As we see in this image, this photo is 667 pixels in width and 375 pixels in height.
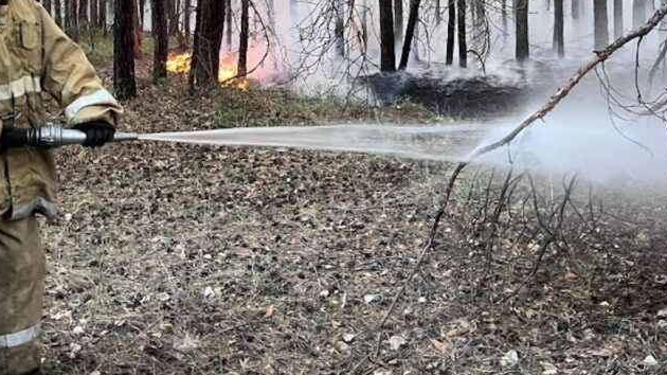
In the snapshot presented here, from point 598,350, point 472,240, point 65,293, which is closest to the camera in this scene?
point 598,350

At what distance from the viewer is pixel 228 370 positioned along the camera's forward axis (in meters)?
4.03

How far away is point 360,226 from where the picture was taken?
670cm

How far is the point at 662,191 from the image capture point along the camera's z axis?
7.42 meters

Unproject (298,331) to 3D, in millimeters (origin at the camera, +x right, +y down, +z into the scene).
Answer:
(-193, 769, 4511)

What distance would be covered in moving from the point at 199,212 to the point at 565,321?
3838mm

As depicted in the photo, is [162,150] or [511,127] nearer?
[511,127]

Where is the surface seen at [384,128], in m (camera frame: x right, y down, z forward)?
(0.48, -0.55, 7.82)

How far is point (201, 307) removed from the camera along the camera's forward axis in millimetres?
4836

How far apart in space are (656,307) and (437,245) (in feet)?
5.59

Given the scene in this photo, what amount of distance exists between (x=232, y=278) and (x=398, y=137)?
4.45 m

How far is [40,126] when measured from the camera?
3.42m

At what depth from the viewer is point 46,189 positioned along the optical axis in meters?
3.47

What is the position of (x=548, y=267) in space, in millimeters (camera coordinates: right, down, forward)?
(1376, 508, 5460)

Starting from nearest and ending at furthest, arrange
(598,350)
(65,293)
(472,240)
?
(598,350) → (65,293) → (472,240)

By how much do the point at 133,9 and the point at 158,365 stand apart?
10.1 meters

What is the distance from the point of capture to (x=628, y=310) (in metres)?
4.71

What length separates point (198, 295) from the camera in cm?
505

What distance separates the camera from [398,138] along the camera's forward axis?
369 inches

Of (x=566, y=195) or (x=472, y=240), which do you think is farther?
(x=472, y=240)

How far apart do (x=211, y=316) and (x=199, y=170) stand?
493 cm

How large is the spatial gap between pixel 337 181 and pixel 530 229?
2.84 meters

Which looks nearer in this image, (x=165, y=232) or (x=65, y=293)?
(x=65, y=293)
